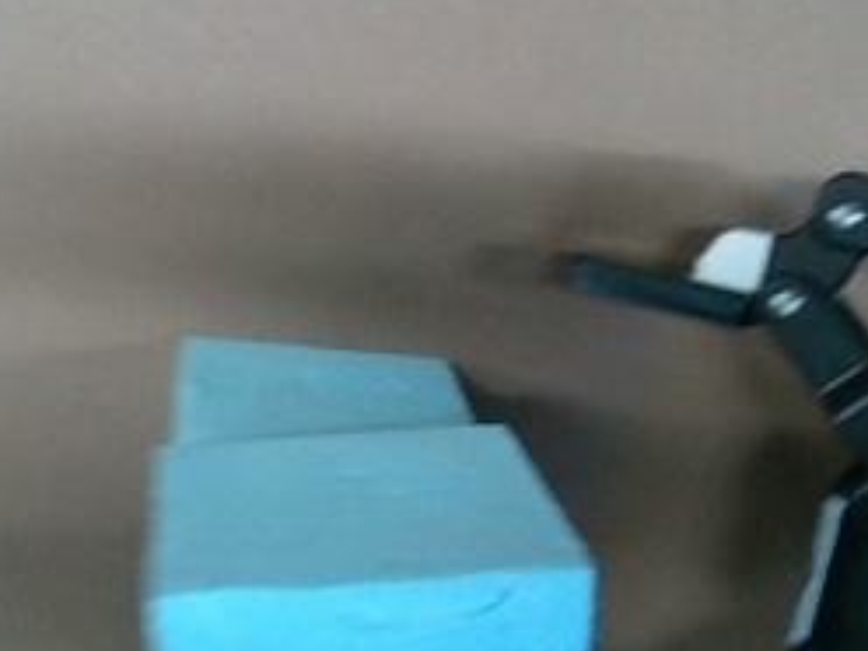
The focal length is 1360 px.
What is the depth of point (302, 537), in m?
0.20
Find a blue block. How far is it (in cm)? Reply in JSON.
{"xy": [239, 386], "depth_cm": 27.6}
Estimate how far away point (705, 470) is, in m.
0.32
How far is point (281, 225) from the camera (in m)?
0.29
